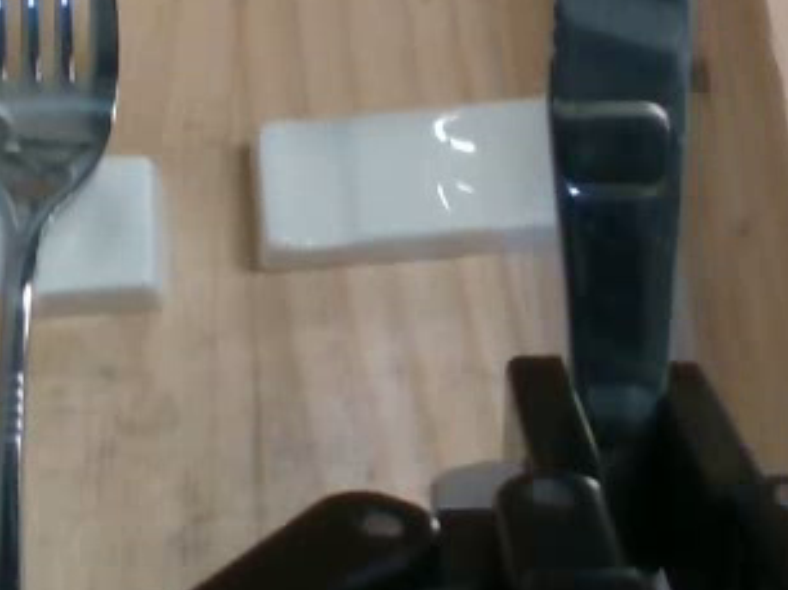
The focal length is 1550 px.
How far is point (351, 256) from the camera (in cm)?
35.0
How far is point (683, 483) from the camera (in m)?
0.156
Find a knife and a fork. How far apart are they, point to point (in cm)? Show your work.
Knife: pixel (621, 47), depth ≈ 16.1 cm
Fork: pixel (37, 119), depth ≈ 34.1 cm
Offset in the image plane ≈ 9.4 cm
Depth offset = 34.1 − 16.1 = 18.0 cm
Distance = √(offset in the image plane² + depth offset²) = √(9.4² + 18.0²) = 20.3 cm
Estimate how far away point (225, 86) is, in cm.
37.1
